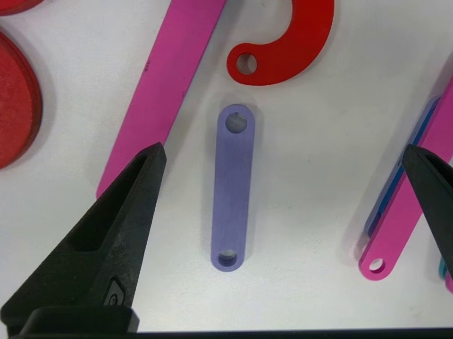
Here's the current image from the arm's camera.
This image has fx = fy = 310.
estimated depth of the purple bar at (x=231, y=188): 15.1 cm.
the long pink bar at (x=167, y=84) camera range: 13.0 cm.
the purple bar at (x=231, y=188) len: 8.7 cm.
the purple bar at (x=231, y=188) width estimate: 1.8 cm.
